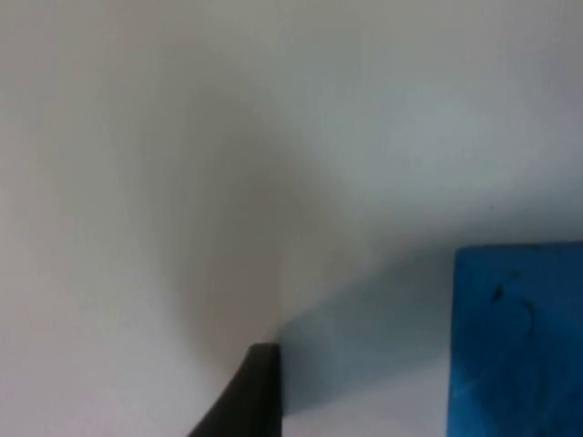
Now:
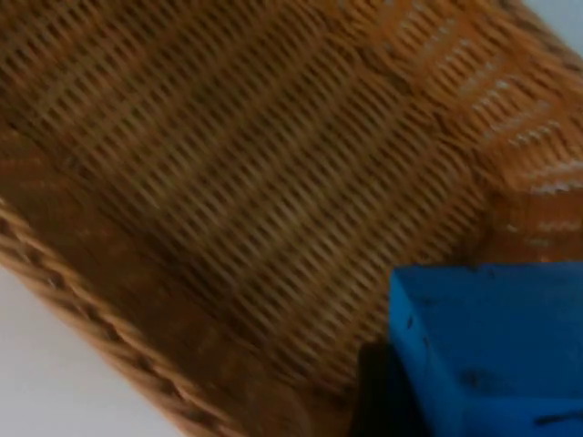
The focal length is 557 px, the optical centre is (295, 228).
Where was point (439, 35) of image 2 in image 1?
out of view
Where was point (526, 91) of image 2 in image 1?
out of view
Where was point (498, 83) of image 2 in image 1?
out of view
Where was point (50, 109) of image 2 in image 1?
out of view
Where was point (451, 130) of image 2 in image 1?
out of view
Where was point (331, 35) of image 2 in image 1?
out of view
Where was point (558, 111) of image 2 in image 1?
out of view
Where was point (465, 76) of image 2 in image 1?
out of view
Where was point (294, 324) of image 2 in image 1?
out of view
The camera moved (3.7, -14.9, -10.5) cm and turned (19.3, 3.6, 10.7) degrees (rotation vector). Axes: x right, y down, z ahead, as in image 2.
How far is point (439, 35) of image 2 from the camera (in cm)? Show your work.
Match in image 1: out of view, so can't triangulate
Estimated depth ≈ 22.6 cm
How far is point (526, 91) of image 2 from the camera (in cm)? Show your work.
Match in image 1: out of view, so can't triangulate
Estimated depth ≈ 21.7 cm
